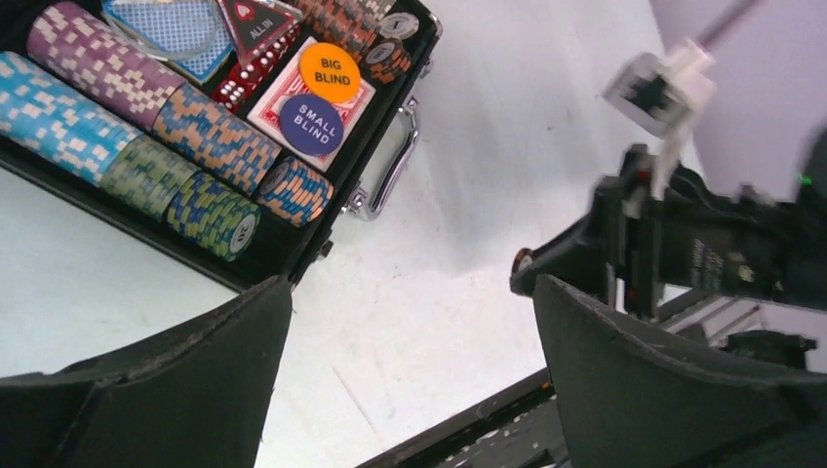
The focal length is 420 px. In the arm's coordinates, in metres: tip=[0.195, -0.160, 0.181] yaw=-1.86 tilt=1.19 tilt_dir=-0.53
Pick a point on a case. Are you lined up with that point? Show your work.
Case: at (285, 248)
Spot straight below the gripper: (283, 312)
Offset right in the picture ≈ -0.009 m
Offset up in the picture ≈ 0.040 m
Picture right, in the arm's axes = (cos(yaw), sin(yaw)) = (cos(-1.86), sin(-1.86)) = (-0.285, -0.958)
Picture up, in the arm's axes = (-sin(yaw), cos(yaw)) = (0.958, -0.285)
Move = offset right × picture right + offset up × picture up = -0.009 × (-0.285, -0.958) + 0.040 × (0.958, -0.285) = (0.041, -0.003) m
Goal = tip + move = (0.195, -0.160) + (0.041, -0.003) = (0.236, -0.163) m
Distance to move = √(0.041² + (-0.003)²) = 0.041 m
Lined up (within 0.02 m)? 0.041 ≥ 0.02, so no
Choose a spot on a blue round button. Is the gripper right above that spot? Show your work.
Blue round button: at (308, 116)
Spot straight below the gripper: (283, 312)
Offset right in the picture ≈ 0.000 m
Offset up in the picture ≈ 0.139 m
Picture right, in the arm's axes = (cos(yaw), sin(yaw)) = (cos(-1.86), sin(-1.86)) = (-0.285, -0.958)
Picture up, in the arm's axes = (-sin(yaw), cos(yaw)) = (0.958, -0.285)
Move = offset right × picture right + offset up × picture up = 0.000 × (-0.285, -0.958) + 0.139 × (0.958, -0.285) = (0.133, -0.040) m
Goal = tip + move = (0.195, -0.160) + (0.133, -0.040) = (0.328, -0.200) m
Distance to move = √(0.133² + (-0.040)²) = 0.139 m
Lined up (within 0.02 m)? 0.139 ≥ 0.02, so no
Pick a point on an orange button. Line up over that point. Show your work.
Orange button: at (329, 68)
Spot straight below the gripper: (283, 312)
Offset right in the picture ≈ 0.013 m
Offset up in the picture ≈ 0.183 m
Picture right, in the arm's axes = (cos(yaw), sin(yaw)) = (cos(-1.86), sin(-1.86)) = (-0.285, -0.958)
Picture up, in the arm's axes = (-sin(yaw), cos(yaw)) = (0.958, -0.285)
Move = offset right × picture right + offset up × picture up = 0.013 × (-0.285, -0.958) + 0.183 × (0.958, -0.285) = (0.172, -0.065) m
Goal = tip + move = (0.195, -0.160) + (0.172, -0.065) = (0.367, -0.225) m
Distance to move = √(0.172² + (-0.065)²) = 0.184 m
Lined up before moving (within 0.02 m)? 0.184 ≥ 0.02, so no
